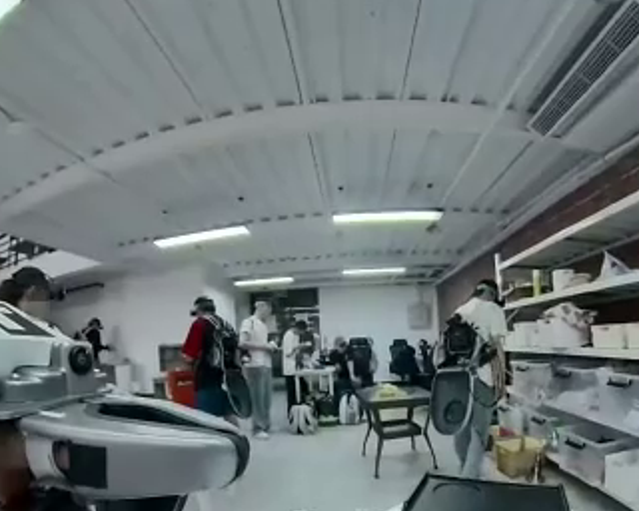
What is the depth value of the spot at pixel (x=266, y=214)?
428 cm.
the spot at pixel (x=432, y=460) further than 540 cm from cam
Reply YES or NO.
NO.
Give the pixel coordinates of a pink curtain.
Not in frame.
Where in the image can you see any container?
(x=490, y=508)
